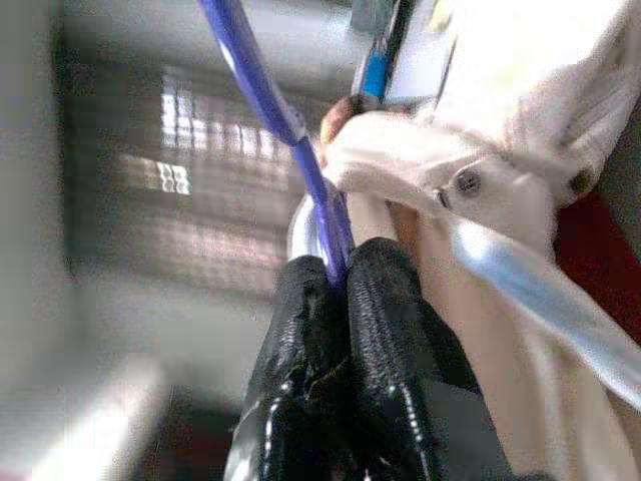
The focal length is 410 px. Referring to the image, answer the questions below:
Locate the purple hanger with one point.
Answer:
[300,150]

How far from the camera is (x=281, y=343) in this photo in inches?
2.50

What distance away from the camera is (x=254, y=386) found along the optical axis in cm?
6.1

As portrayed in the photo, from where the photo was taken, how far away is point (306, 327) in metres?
0.066

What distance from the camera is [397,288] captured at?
0.070m

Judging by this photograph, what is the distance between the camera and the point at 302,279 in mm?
76

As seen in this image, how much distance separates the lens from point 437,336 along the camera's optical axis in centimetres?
6.3

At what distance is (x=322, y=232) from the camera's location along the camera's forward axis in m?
0.083

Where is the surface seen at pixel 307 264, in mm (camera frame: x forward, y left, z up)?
(81, 3, -6)

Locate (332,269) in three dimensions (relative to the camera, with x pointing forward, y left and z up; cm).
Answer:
(8.0, -0.2, -0.6)

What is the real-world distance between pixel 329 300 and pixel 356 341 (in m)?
0.011

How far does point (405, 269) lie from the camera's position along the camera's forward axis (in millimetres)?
75
